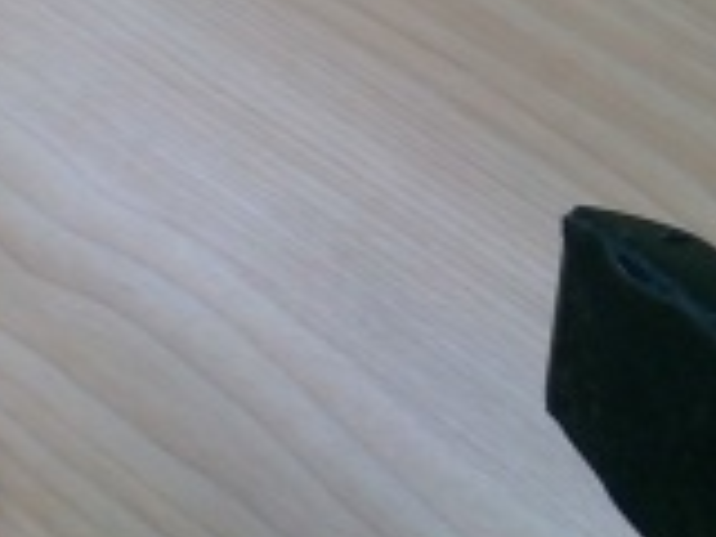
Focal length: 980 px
What's the spatial distance between the spot at pixel (105, 360) and the spot at pixel (346, 163) in centimeters?
Answer:
Close to 8.0 centimeters.
Next, the distance between the spot at pixel (78, 454) and the spot at pixel (199, 176). In centimeters, please.
Answer:
Approximately 7.6 centimeters.
Give me the range from the camera to the spot at pixel (346, 163). In centimeters, please.
Answer:
25.1 centimeters.
How far from the camera would you say the spot at pixel (163, 400) is in centimeters?
Answer:
21.5 centimeters, roughly.
How far off is the spot at pixel (208, 275) from the spot at pixel (194, 319) in centimeters?
Answer:
Just about 1.2 centimeters.
How far off is the spot at pixel (208, 275) from whoever took this picture in centimeters?
Answer:
Its depth is about 23.1 centimeters.
Is the spot at pixel (199, 176) nearer to the camera than the spot at pixel (78, 454), or the other way round?
Answer:
It looks like the spot at pixel (78, 454) is nearer.
Give the depth of the spot at pixel (194, 319) relative to the camera. In centimeters, please.
Answer:
Maybe 22.5 centimeters.
